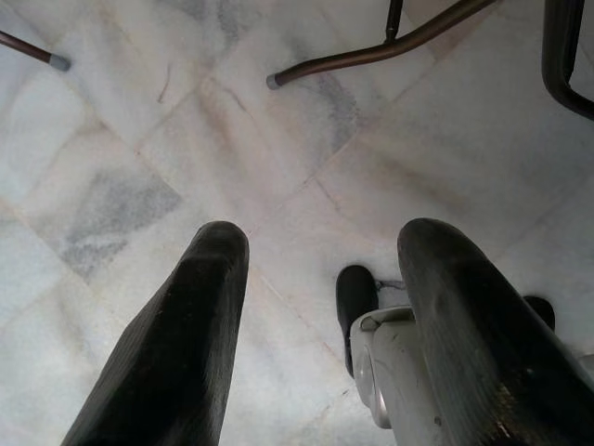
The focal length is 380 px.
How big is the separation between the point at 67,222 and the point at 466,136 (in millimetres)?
729

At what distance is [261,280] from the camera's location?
2.194 ft

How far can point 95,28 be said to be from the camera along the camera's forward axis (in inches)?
27.49

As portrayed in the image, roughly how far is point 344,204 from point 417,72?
0.259 metres

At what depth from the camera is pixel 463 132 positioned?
648 mm

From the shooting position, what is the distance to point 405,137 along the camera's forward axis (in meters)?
0.654

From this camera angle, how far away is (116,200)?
685 mm

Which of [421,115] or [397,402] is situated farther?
[421,115]

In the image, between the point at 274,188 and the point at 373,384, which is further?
the point at 274,188

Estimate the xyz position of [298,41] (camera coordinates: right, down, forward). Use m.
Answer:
(-0.003, -0.317, 0.665)

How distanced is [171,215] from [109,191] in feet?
0.412

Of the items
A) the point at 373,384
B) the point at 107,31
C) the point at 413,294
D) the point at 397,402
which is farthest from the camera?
the point at 107,31

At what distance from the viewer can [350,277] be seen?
0.637 metres

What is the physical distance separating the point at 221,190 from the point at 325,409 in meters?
0.420

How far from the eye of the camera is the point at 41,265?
697mm

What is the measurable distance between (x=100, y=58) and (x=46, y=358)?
22.13 inches

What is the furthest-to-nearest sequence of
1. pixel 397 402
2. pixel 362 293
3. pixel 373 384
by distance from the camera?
1. pixel 362 293
2. pixel 373 384
3. pixel 397 402

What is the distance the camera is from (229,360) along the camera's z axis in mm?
75

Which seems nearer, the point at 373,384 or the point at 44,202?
the point at 373,384

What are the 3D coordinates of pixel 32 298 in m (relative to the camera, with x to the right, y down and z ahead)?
(-0.494, 0.142, 0.697)

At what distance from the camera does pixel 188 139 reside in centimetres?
67.5

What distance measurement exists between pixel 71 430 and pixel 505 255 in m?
0.690

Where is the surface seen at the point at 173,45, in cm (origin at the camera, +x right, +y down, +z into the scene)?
(-23.0, -31.8, 68.4)
